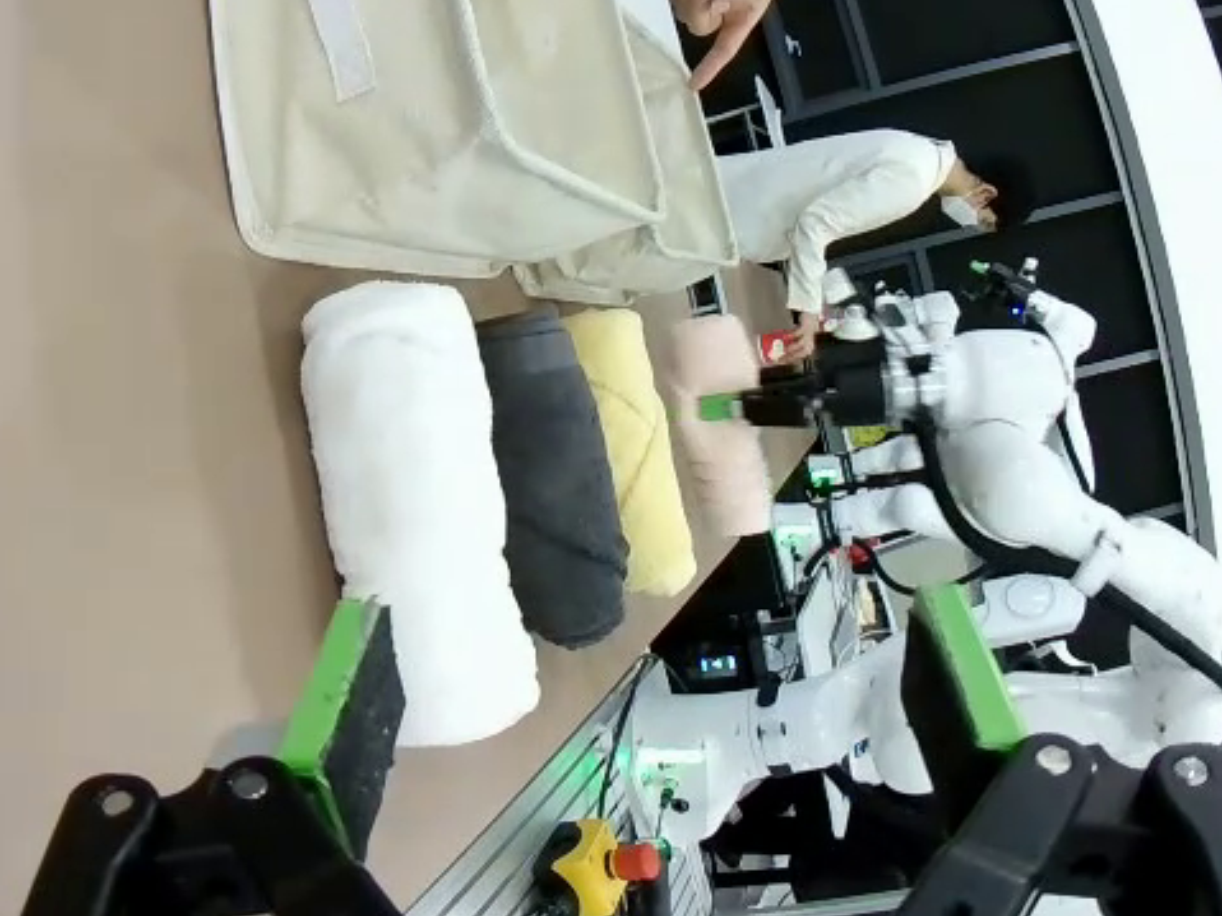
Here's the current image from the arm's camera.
Teleop here, how wide is the white towel at (399, 406) so I can set the jaws? A rough figure will do.
approx. 8cm
Roughly how long would you say the white towel at (399, 406) is? A rough figure will do.
approx. 21cm
